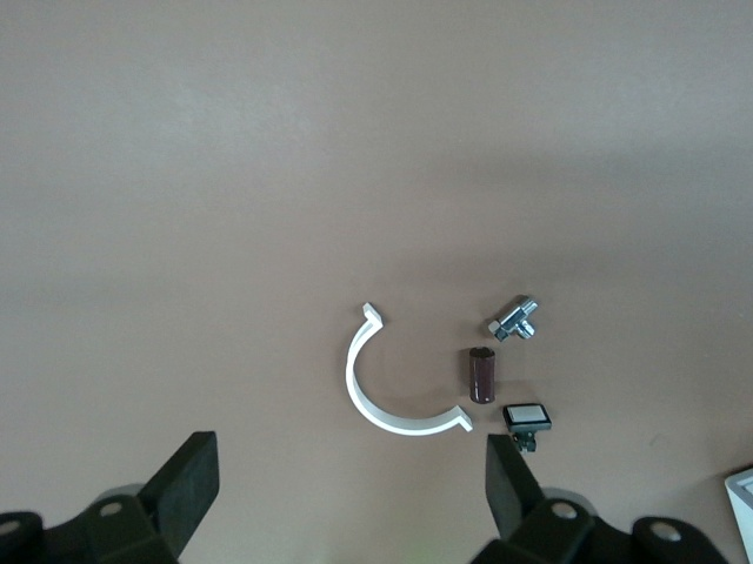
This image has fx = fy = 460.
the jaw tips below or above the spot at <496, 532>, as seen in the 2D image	above
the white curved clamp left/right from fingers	right 5.5 centimetres
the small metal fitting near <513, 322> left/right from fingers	right 16.0 centimetres
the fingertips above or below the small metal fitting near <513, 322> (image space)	below
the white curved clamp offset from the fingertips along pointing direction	38.1 centimetres
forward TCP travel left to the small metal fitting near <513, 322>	35.0 centimetres
